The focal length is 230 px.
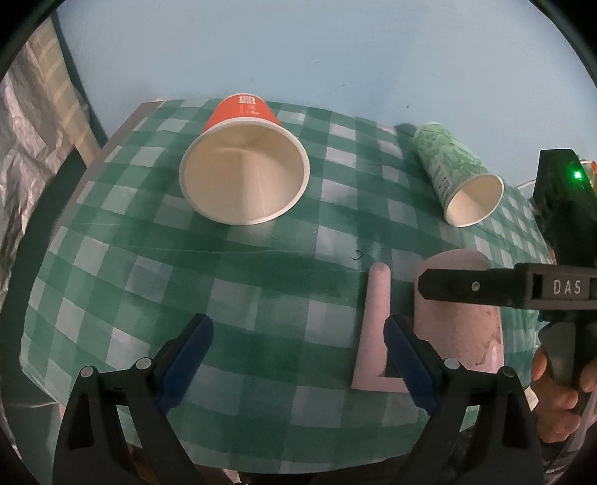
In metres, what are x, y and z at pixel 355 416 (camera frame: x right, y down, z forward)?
(0.041, 0.116, 0.127)

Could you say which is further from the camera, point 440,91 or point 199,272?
point 440,91

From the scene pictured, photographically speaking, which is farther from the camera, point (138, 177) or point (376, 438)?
point (138, 177)

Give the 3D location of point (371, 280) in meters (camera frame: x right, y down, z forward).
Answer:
(0.057, 0.022, 0.170)

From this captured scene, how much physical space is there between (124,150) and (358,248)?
0.919ft

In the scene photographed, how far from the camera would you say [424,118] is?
0.903ft

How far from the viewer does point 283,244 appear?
0.576 feet

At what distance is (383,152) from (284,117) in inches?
5.28

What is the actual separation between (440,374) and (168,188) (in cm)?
23.1

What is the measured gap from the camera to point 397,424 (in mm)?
127

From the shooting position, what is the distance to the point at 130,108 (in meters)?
0.25

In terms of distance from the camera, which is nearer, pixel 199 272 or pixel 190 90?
pixel 199 272

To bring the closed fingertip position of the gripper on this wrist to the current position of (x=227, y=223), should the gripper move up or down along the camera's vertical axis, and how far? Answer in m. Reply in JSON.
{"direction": "up", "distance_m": 0.057}

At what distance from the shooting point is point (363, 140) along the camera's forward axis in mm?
265

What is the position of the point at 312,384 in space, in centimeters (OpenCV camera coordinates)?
(1.0, 8.8, 13.4)

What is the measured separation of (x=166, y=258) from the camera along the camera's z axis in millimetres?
154

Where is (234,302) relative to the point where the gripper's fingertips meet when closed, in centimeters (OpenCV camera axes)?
(-4.3, 0.0, 2.0)

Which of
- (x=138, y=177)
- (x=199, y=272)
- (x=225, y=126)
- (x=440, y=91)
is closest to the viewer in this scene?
(x=225, y=126)

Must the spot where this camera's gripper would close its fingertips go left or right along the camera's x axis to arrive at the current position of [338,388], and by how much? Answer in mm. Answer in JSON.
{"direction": "right", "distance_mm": 29}

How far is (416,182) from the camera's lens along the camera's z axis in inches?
9.73

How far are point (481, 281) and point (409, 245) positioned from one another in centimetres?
11.2

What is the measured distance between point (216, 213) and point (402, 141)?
284 mm

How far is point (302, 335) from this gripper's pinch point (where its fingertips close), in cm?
2.9

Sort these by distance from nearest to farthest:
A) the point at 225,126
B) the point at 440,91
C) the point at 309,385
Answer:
the point at 225,126 → the point at 309,385 → the point at 440,91

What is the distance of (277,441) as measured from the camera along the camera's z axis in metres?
0.11

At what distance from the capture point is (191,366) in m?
0.08

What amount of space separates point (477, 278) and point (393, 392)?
10.5cm
